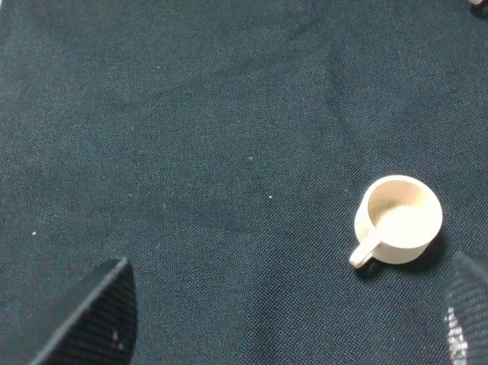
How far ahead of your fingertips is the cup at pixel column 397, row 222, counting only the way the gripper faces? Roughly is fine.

Approximately 9in.

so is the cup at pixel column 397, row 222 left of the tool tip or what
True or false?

False

